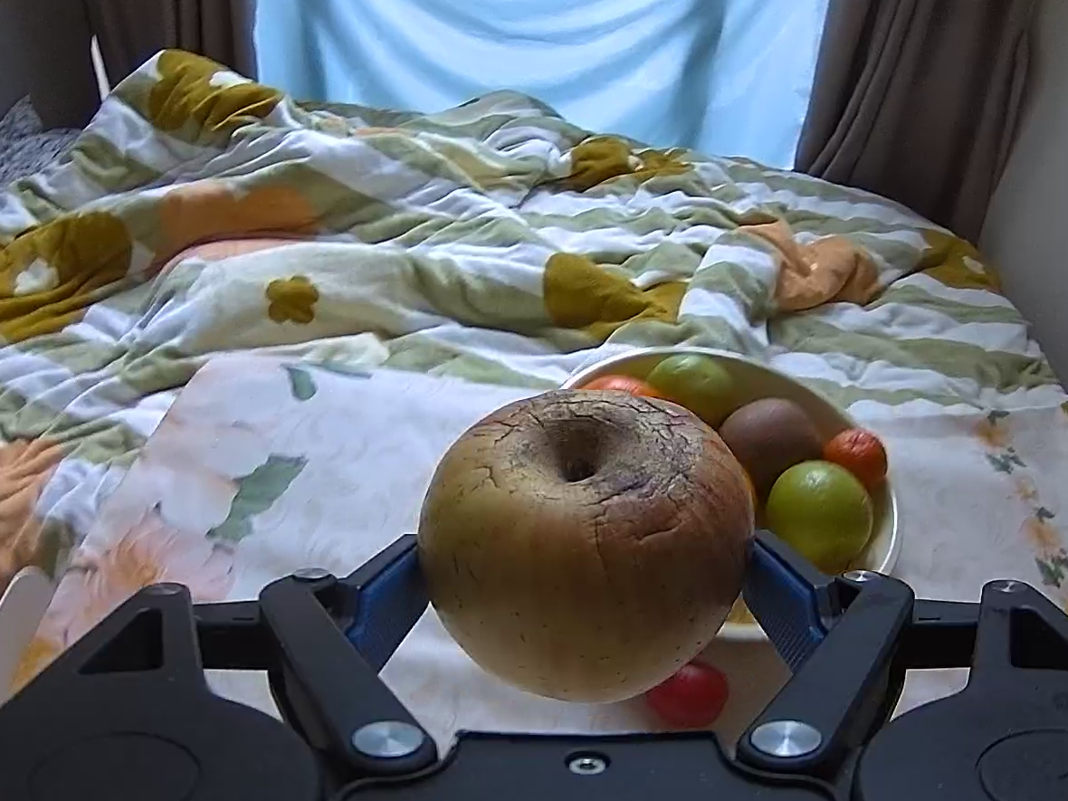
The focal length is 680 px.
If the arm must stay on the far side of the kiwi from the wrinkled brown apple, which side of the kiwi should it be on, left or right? Right
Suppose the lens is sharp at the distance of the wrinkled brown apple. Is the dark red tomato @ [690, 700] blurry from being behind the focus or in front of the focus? Behind the focus
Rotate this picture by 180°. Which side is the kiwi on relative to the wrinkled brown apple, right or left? Left
